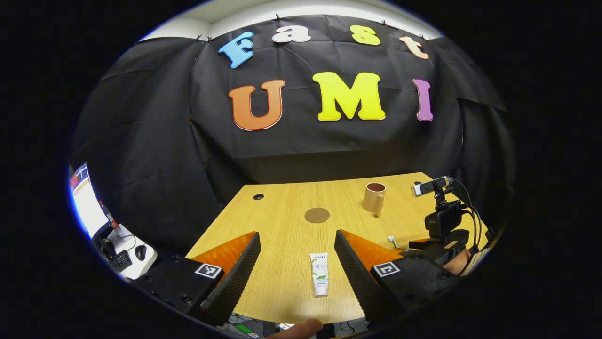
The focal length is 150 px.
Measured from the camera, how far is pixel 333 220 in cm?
45.4

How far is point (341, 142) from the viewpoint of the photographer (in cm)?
79.0

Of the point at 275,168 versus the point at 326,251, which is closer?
the point at 326,251

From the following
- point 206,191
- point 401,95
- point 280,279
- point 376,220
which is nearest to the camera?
point 280,279

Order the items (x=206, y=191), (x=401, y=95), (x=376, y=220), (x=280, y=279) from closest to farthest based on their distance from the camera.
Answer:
(x=280, y=279) → (x=376, y=220) → (x=401, y=95) → (x=206, y=191)

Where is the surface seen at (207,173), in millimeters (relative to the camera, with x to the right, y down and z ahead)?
(-670, 13, 918)

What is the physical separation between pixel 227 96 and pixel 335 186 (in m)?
0.904

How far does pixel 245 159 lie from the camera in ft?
2.833

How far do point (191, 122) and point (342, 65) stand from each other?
3.607 ft

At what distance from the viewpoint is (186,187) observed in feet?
2.569

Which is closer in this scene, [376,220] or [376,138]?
[376,220]

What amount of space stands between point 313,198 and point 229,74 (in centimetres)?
104.0

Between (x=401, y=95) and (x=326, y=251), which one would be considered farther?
(x=401, y=95)

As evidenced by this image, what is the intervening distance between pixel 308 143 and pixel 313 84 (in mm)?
397

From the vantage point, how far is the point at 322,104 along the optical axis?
0.744 meters

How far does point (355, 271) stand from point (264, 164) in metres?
0.834

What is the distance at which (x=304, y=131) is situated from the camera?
792mm

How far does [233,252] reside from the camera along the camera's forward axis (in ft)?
0.322

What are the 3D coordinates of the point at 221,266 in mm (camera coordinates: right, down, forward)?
(-57, 77, 75)

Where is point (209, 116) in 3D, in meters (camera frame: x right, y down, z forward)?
(-0.608, -0.416, 0.803)

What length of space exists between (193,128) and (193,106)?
0.648 ft

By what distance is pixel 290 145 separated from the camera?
81.7 centimetres

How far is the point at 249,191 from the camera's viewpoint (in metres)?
0.717
